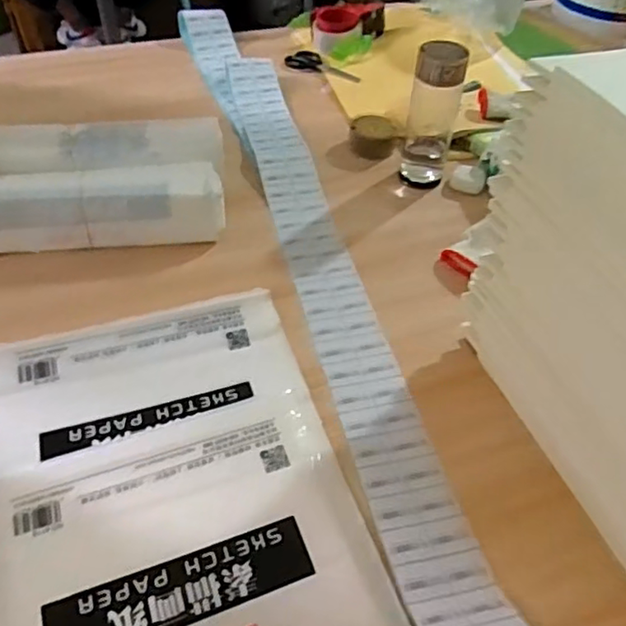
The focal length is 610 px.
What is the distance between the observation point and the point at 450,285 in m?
0.735

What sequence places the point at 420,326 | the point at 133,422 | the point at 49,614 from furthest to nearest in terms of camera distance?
the point at 420,326 → the point at 133,422 → the point at 49,614

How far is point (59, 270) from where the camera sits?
74.9 cm

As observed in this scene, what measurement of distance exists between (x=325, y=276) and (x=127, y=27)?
1997mm

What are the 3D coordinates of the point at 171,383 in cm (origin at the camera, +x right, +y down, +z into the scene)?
(-14.4, 7.2, 61.8)

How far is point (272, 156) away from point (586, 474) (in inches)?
23.20

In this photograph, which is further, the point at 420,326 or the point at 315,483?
the point at 420,326

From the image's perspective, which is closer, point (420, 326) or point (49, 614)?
point (49, 614)

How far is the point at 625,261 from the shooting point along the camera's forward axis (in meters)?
0.440

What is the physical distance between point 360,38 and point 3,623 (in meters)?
1.026

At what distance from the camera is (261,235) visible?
30.93 inches

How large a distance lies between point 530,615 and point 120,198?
59.6 cm

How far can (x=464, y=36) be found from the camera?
3.676 ft

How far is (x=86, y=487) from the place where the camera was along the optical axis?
0.529 m

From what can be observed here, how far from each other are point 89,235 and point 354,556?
0.479 meters

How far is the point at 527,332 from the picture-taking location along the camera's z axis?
55.9 centimetres

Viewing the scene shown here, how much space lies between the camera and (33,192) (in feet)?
2.264

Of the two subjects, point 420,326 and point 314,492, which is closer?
point 314,492

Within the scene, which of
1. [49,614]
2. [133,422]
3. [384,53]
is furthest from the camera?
[384,53]

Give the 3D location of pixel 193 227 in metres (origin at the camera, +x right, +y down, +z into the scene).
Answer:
(-0.146, -0.104, 0.738)

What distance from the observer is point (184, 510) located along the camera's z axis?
0.516m

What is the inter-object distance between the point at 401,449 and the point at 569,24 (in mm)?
1099

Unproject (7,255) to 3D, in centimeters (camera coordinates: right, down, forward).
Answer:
(-37.5, -7.0, 74.5)
